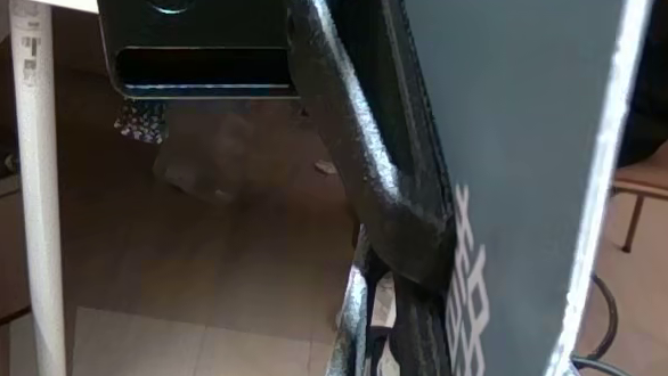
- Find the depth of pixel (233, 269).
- approx. 1.49 meters
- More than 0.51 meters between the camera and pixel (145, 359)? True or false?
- true
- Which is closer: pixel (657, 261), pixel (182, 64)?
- pixel (182, 64)
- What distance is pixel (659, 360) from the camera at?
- approx. 1.45 meters
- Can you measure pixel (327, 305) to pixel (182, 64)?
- approx. 1.30 meters
